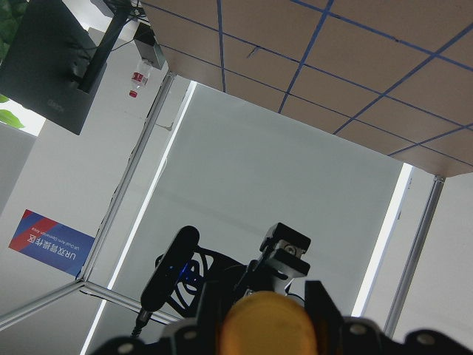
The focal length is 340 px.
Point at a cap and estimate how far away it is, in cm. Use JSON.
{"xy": [267, 325], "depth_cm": 13.2}
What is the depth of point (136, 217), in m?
2.494
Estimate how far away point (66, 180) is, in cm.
244.5
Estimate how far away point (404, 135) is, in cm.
116.0
